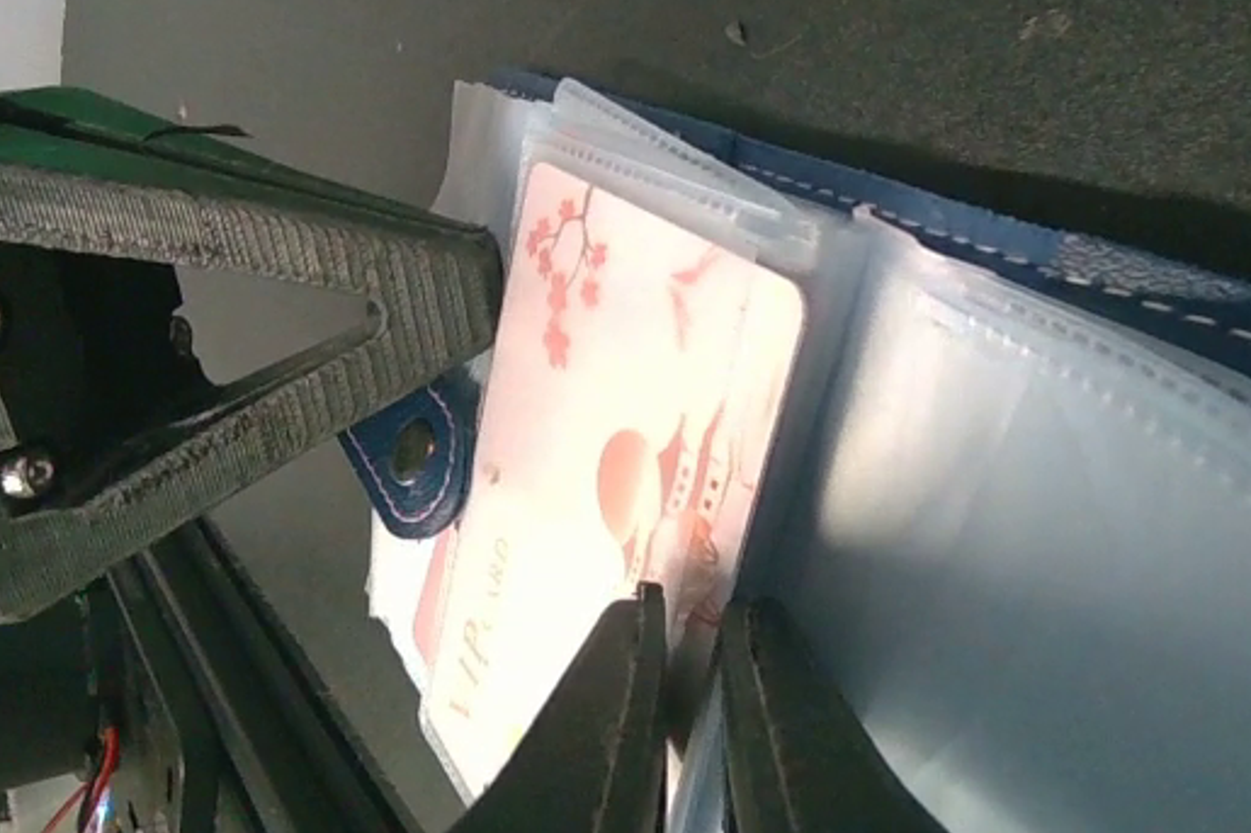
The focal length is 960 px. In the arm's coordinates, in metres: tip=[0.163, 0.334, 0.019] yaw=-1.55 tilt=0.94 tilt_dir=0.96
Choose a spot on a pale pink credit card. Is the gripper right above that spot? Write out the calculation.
Pale pink credit card: at (647, 341)
Spot straight below the gripper: (695, 649)
Gap right in the picture ≈ -0.007 m
Gap up in the picture ≈ 0.031 m
Picture right, in the arm's axes = (cos(yaw), sin(yaw)) = (cos(-1.55), sin(-1.55)) = (0.021, -1.000)
Picture up, in the arm's axes = (-sin(yaw), cos(yaw)) = (1.000, 0.021)
Move = gap right * picture right + gap up * picture up = -0.007 * (0.021, -1.000) + 0.031 * (1.000, 0.021) = (0.031, 0.008) m
Goal = tip + move = (0.163, 0.334) + (0.031, 0.008) = (0.194, 0.342) m
Distance to move = sqrt(0.031^2 + 0.008^2) = 0.032 m
Lined up (within 0.02 m)? 0.032 >= 0.02, so no
